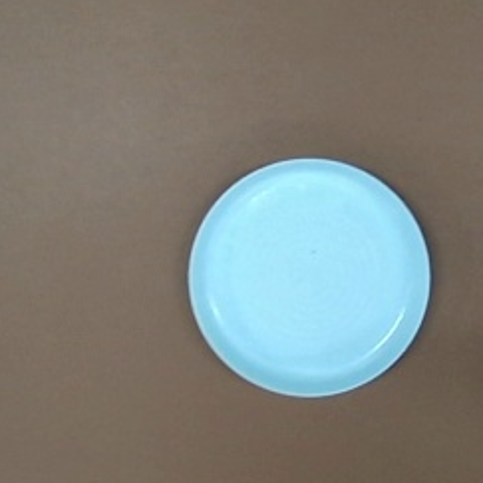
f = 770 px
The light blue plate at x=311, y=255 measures 18.5 cm across.
